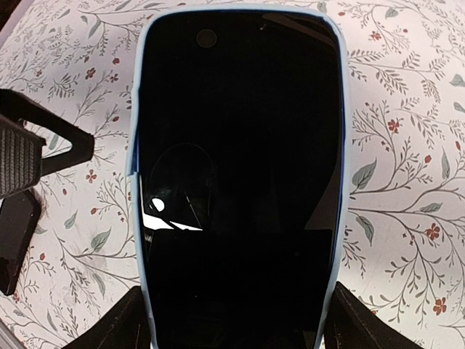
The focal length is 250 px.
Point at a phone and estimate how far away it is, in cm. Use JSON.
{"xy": [237, 94], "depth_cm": 7.8}
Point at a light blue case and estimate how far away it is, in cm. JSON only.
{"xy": [131, 160], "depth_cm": 8.0}
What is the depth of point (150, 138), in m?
0.079
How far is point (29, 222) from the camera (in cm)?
21.5
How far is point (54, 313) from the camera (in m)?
0.200
